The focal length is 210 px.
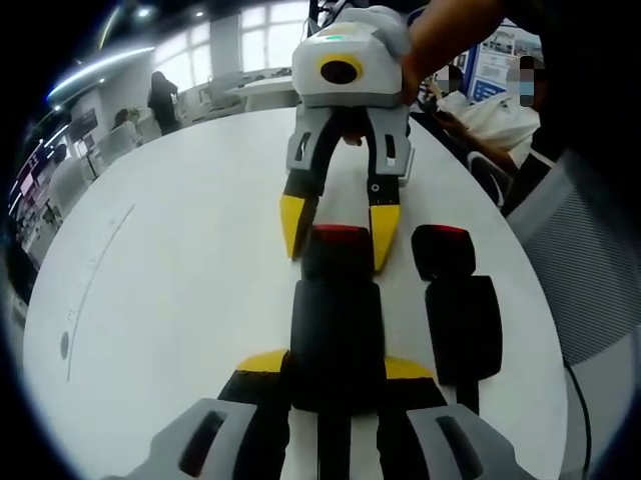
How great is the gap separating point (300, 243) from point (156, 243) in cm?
17.0

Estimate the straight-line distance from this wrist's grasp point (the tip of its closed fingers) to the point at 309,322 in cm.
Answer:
2.7

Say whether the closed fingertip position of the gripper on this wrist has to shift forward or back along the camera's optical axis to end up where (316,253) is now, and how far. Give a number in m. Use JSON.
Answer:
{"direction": "forward", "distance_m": 0.032}

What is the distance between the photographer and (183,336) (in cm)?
12.4

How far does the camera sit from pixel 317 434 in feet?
0.28

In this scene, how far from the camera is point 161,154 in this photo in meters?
0.36

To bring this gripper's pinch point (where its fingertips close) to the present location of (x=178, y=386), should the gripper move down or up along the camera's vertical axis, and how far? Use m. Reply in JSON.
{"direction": "down", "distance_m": 0.032}

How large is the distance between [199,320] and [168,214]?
0.542ft

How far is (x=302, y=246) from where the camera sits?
0.582 ft

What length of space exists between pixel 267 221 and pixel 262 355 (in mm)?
134

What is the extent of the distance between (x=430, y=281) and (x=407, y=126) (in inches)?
5.03

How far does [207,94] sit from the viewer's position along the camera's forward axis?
2.49m

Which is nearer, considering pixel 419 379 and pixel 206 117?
pixel 419 379

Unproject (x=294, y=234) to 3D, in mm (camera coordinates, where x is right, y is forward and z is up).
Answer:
(-27, 162, 18)

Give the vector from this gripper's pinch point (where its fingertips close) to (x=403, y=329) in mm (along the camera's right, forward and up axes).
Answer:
(48, 22, 8)

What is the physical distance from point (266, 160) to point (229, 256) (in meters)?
0.18

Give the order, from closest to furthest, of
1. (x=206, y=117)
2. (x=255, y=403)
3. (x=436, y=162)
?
1. (x=255, y=403)
2. (x=436, y=162)
3. (x=206, y=117)

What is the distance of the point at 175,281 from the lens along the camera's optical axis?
0.15 meters

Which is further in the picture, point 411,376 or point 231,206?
point 231,206

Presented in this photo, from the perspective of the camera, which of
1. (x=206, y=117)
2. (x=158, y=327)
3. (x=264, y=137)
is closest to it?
(x=158, y=327)

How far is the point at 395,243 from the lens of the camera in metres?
0.19

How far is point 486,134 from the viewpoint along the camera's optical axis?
630 mm

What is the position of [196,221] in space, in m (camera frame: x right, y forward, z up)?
(-0.147, 0.199, 0.040)

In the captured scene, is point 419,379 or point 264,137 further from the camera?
point 264,137

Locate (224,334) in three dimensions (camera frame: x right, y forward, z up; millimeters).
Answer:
(-74, 129, -54)

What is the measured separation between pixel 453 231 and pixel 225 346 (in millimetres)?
196

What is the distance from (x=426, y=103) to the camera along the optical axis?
1.43 metres
